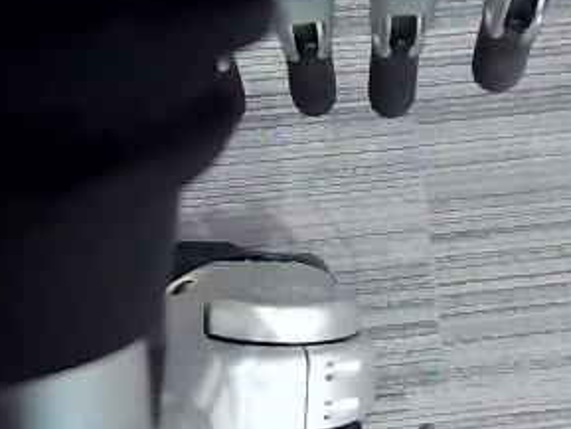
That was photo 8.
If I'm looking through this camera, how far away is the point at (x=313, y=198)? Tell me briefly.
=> It's about 608 mm away.
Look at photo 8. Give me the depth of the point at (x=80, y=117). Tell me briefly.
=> Looks like 76 mm.
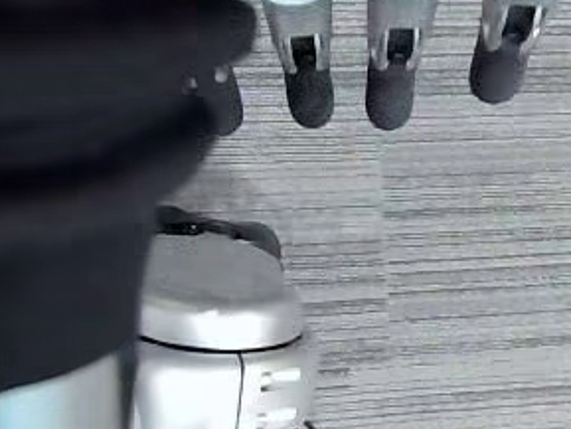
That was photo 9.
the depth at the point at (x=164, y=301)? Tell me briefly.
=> Around 275 mm.
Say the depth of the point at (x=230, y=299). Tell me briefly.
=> Roughly 282 mm.
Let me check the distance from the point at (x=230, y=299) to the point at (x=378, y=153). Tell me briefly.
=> I'd say 344 mm.
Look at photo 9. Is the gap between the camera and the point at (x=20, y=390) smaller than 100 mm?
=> yes
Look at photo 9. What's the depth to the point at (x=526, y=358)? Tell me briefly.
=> Estimated at 614 mm.
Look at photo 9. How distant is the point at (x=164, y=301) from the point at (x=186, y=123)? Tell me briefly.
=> That's roughly 213 mm.
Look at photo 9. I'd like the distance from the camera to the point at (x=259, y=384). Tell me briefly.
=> It's 277 mm away.
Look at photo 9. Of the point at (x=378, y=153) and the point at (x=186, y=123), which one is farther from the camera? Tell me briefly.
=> The point at (x=378, y=153) lies farther out.
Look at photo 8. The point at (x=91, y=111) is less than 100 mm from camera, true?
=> yes
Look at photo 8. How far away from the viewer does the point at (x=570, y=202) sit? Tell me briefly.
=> 612 mm.
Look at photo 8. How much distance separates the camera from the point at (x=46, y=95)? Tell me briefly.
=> About 72 mm from the camera.
